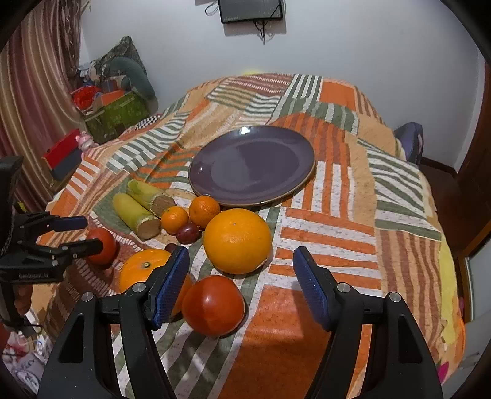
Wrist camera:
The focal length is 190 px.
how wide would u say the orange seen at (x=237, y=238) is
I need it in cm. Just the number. 5.9
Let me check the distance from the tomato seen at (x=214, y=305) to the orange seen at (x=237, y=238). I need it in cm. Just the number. 5.7
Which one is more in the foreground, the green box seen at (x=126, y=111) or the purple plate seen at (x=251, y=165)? purple plate
